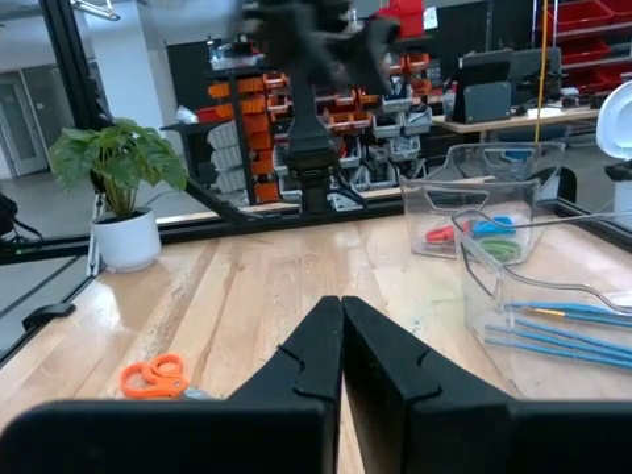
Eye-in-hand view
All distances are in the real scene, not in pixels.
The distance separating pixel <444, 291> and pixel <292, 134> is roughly 370 millimetres.
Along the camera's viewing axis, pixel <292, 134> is 714 millimetres out.
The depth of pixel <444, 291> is 493 millimetres.
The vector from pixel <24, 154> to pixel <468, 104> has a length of 5090 millimetres.
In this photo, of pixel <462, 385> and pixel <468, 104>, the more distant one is pixel <468, 104>.
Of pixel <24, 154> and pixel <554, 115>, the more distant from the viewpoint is pixel <24, 154>.
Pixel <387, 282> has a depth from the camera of 531 millimetres.
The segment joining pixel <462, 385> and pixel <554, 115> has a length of 2572 millimetres.
